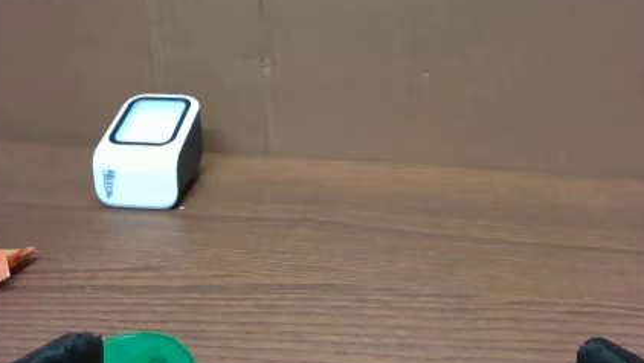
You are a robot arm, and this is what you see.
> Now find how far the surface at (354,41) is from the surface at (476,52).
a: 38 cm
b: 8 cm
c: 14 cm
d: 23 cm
c: 14 cm
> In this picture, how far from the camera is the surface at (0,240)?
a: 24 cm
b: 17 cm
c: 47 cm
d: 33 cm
c: 47 cm
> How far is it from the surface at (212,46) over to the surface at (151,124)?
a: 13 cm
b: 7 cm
a: 13 cm
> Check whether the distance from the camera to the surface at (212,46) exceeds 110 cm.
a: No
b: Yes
a: No
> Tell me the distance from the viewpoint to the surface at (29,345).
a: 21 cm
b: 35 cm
b: 35 cm
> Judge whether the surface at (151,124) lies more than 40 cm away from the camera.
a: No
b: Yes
b: Yes
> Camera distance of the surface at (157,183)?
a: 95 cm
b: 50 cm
b: 50 cm
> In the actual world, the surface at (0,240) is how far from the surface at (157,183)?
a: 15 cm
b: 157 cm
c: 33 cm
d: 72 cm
a: 15 cm
